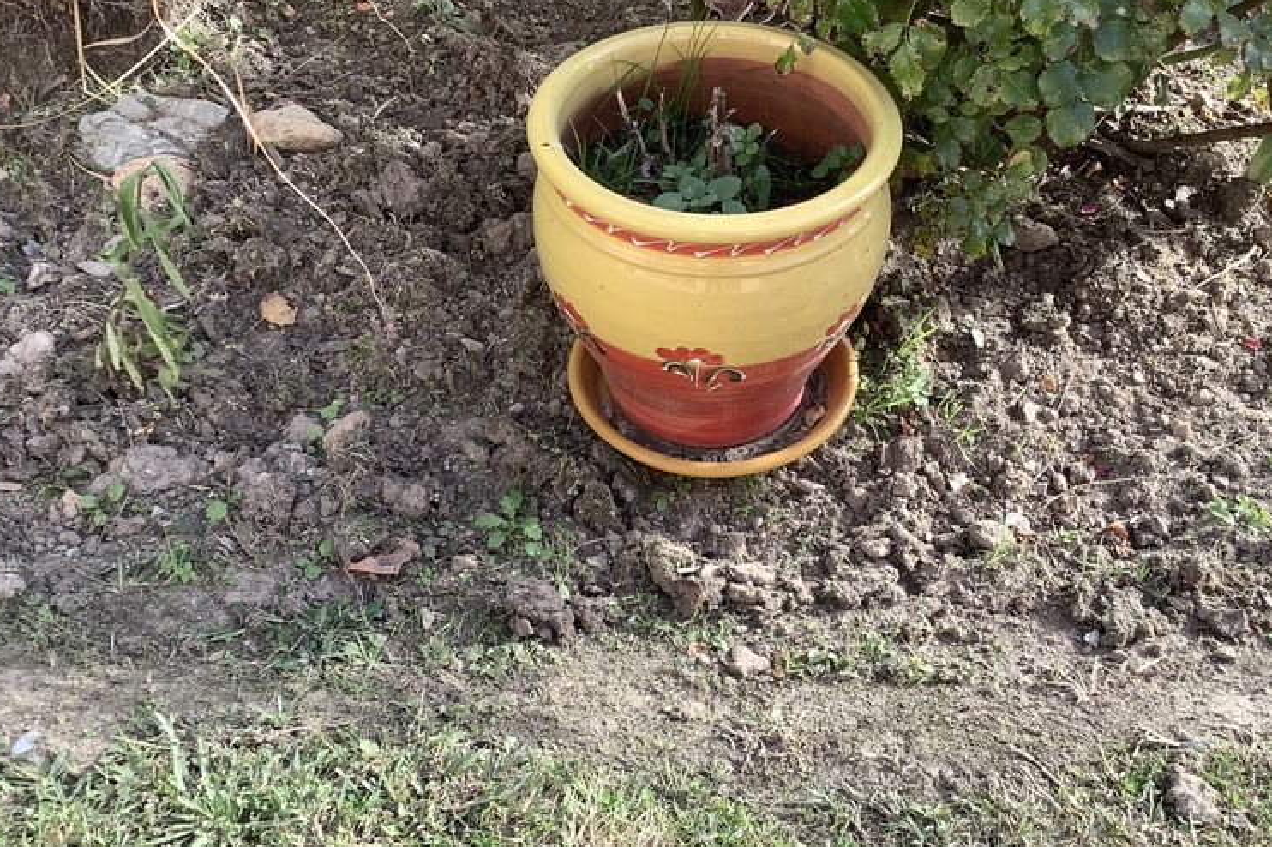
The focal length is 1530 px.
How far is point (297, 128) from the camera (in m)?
2.207
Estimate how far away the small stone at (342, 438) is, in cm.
164.2
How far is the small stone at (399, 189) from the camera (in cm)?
212.3
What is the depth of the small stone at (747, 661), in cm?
142.0
